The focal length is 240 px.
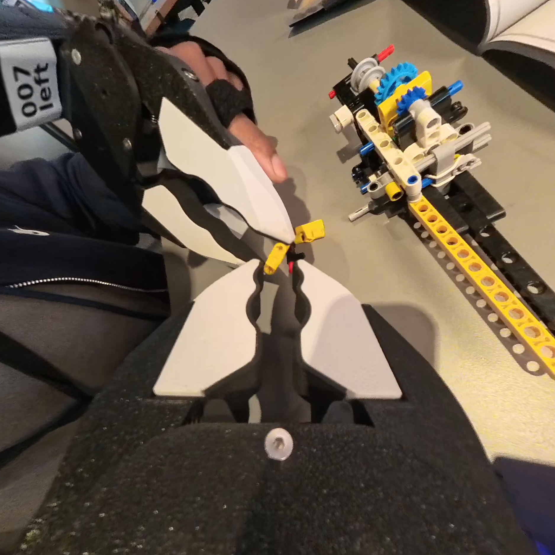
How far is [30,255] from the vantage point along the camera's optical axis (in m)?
0.223

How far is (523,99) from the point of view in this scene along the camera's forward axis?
0.459ft

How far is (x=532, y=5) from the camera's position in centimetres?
14.0

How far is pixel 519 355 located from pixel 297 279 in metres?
0.108

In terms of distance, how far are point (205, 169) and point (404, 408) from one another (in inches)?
5.11

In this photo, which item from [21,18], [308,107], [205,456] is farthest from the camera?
[308,107]

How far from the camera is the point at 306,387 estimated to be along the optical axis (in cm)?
7.3

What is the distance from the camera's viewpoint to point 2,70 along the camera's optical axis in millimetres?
104

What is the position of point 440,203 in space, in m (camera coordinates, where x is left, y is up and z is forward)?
(-0.091, 0.041, 0.132)

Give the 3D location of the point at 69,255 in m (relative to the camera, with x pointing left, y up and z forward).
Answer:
(0.215, 0.023, 0.248)

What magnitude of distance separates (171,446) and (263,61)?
414mm

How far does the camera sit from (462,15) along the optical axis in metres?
0.177

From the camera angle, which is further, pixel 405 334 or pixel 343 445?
pixel 405 334

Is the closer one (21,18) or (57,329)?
(21,18)

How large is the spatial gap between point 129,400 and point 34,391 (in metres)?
0.169

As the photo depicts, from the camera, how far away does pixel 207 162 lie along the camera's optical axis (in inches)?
4.79

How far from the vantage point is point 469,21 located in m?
0.173

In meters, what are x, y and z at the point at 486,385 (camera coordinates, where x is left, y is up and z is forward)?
(-0.099, -0.051, 0.112)

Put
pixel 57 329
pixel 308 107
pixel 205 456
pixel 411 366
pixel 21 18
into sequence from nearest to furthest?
pixel 205 456
pixel 411 366
pixel 21 18
pixel 57 329
pixel 308 107

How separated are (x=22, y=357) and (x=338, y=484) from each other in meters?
0.226

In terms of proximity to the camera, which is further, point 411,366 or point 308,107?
point 308,107

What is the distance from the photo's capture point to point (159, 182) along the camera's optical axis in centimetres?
14.2

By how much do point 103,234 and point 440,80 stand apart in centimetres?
41.1
